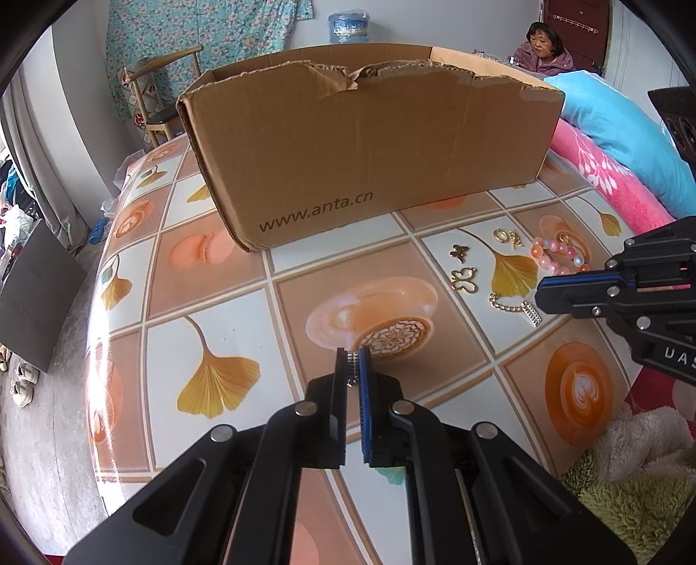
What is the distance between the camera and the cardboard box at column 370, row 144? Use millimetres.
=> 134 mm
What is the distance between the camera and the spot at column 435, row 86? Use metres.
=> 0.110 m
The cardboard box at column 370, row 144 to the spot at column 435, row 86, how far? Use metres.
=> 0.053 m
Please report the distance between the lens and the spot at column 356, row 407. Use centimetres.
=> 11.5 cm
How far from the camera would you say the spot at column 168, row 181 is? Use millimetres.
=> 249 mm
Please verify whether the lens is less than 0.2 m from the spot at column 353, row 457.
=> Yes
